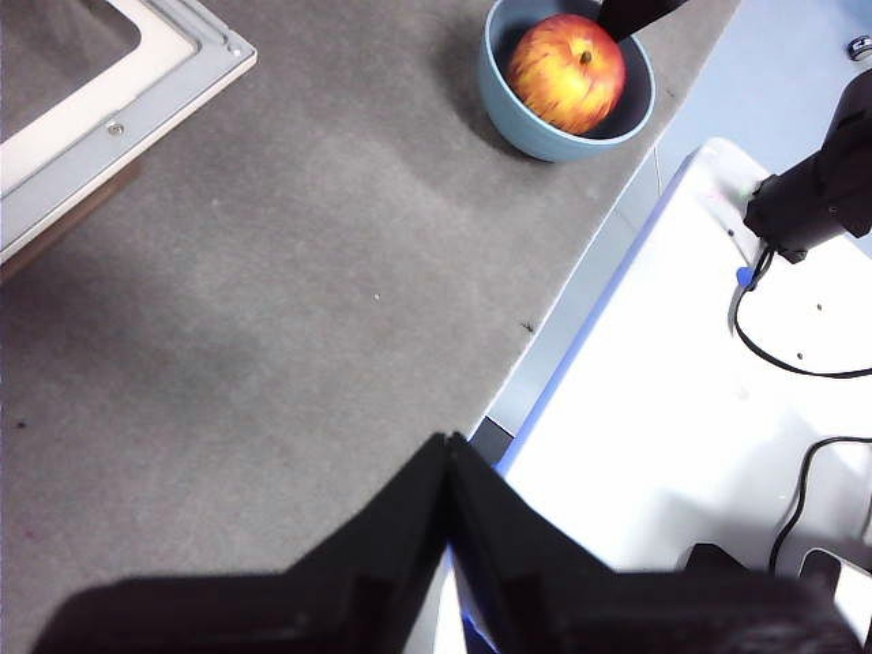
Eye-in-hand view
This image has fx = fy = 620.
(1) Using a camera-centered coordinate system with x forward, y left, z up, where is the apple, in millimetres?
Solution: (378, -74, 154)
